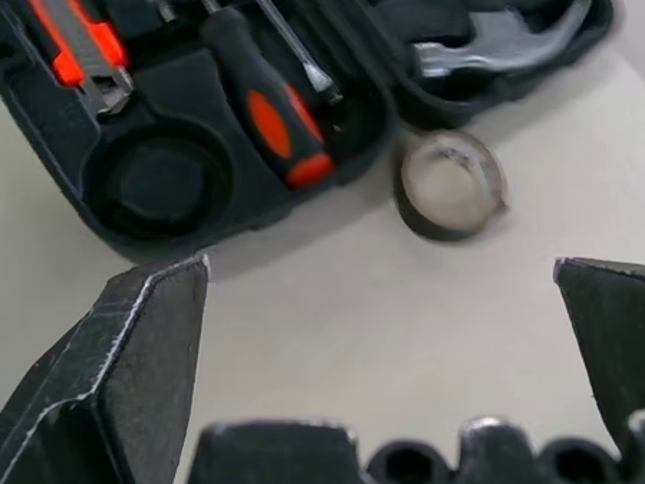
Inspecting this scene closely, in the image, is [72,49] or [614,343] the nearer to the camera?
[614,343]

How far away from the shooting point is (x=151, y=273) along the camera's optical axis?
0.08 meters

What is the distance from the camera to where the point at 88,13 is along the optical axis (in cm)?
24.6

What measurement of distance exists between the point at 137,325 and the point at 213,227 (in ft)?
0.50

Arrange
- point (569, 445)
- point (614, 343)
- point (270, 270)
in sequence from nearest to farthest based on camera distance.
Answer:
point (569, 445) → point (614, 343) → point (270, 270)

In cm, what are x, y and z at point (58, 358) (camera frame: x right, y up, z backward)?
(-3.0, -1.3, -6.5)

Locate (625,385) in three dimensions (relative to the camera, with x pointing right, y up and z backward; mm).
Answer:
(44, -21, -80)

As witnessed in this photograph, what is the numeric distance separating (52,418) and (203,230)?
16.6 centimetres

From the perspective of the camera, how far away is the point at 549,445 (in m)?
0.05

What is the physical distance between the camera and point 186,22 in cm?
25.3

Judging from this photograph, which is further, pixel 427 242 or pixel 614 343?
pixel 427 242

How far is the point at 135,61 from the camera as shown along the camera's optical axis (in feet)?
0.81

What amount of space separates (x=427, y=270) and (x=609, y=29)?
159 millimetres

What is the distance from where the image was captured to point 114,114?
231mm

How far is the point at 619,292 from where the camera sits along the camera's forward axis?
81 millimetres

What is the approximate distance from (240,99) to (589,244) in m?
0.16

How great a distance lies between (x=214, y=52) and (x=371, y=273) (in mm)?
115

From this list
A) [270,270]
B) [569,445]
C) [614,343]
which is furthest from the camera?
[270,270]

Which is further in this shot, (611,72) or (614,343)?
(611,72)

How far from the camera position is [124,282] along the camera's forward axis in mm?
78

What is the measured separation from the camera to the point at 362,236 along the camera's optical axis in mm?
230

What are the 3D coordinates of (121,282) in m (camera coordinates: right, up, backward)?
(-0.027, -0.006, -0.078)

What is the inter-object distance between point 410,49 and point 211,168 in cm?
10.6
